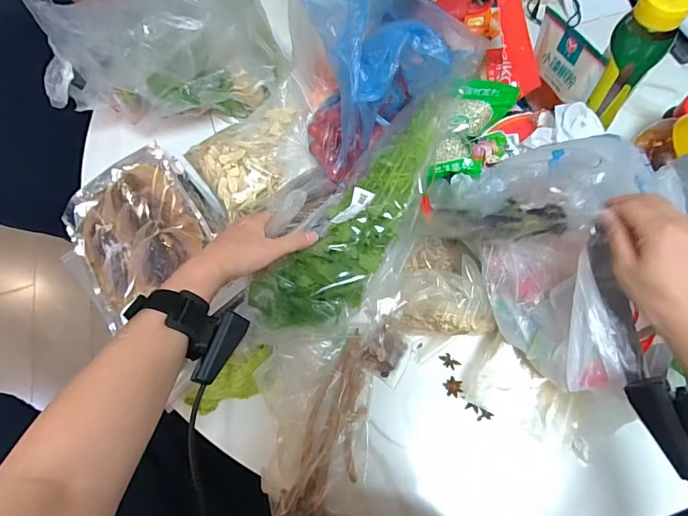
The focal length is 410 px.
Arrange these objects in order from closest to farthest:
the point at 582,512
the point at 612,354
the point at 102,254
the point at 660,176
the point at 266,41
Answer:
the point at 612,354, the point at 660,176, the point at 582,512, the point at 102,254, the point at 266,41

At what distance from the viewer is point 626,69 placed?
510mm

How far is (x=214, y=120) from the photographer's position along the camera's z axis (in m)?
0.74

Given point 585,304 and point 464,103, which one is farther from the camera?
point 464,103

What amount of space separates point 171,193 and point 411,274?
364mm

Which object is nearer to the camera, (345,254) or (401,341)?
(345,254)

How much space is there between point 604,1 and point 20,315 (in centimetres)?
197.1

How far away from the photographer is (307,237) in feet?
1.47

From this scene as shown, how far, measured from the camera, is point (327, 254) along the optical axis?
469 mm

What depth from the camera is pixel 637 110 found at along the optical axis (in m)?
0.69

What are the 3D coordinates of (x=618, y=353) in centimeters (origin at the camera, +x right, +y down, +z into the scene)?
(24.1, 8.4, 35.0)

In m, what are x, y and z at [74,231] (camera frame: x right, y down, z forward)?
(-0.417, -0.041, 0.646)

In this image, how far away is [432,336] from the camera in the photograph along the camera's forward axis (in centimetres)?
54.9

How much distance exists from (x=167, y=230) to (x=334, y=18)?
0.35 meters

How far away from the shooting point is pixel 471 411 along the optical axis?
0.52m

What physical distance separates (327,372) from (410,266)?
18.2 cm

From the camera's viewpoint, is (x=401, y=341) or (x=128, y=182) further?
(x=128, y=182)

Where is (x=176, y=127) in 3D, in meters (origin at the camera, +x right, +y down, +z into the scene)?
(-0.313, -0.243, 0.773)

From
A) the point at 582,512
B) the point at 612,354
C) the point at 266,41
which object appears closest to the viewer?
the point at 612,354

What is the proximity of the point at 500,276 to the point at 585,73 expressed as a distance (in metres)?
0.31

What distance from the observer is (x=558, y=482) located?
0.47 m

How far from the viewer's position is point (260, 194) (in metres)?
0.63

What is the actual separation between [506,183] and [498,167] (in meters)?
0.03
